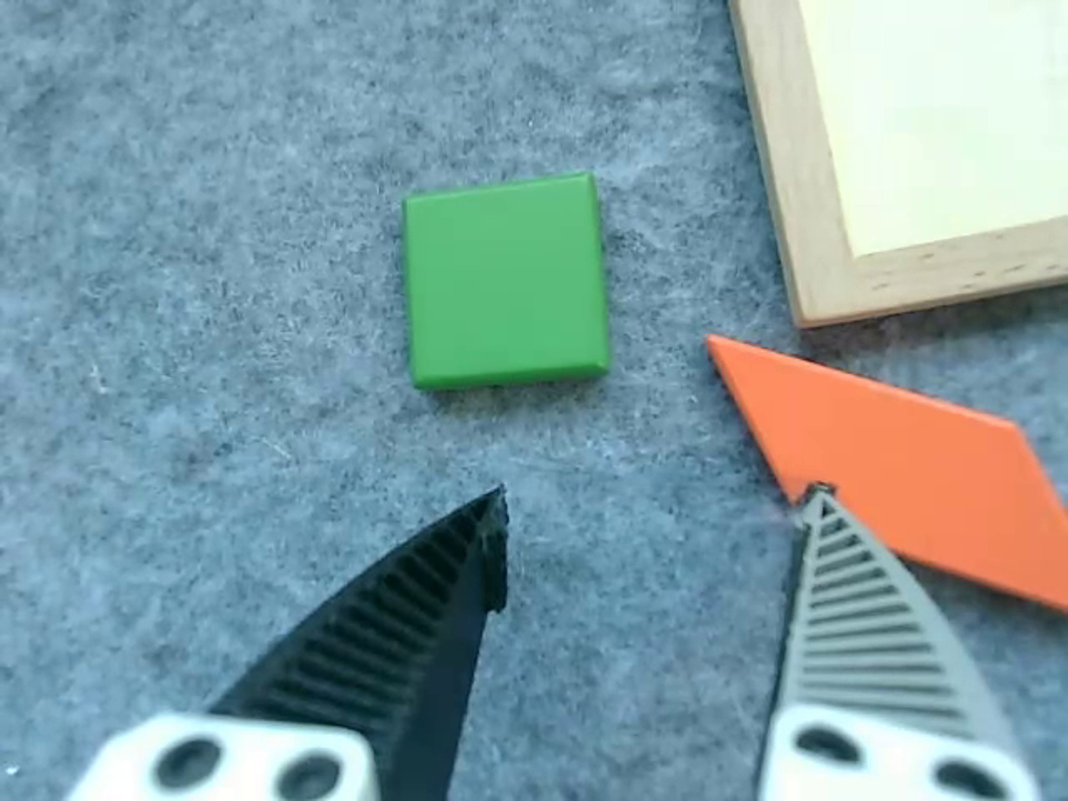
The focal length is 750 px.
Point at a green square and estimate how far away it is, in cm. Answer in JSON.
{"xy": [504, 279], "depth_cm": 12.9}
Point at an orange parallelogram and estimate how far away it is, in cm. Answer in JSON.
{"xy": [893, 468], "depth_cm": 11.8}
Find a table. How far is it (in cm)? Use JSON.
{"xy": [202, 201], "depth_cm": 14.8}
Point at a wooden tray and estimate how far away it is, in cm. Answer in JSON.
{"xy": [783, 182], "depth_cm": 12.5}
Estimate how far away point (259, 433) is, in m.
0.142
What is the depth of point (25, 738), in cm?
14.4
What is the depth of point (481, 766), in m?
0.131
